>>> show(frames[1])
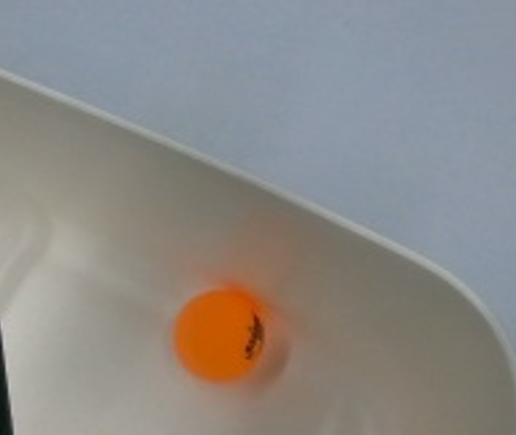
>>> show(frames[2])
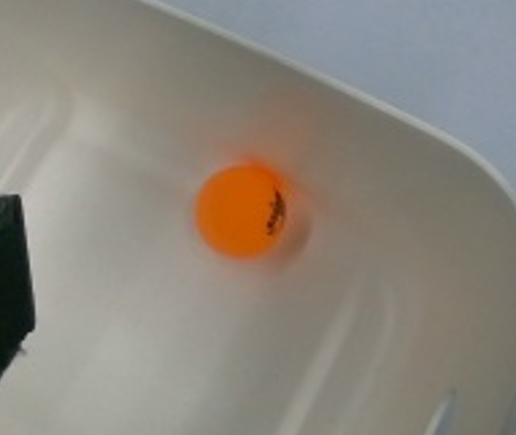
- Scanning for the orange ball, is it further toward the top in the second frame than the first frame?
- yes
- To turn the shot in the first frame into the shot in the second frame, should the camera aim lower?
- yes
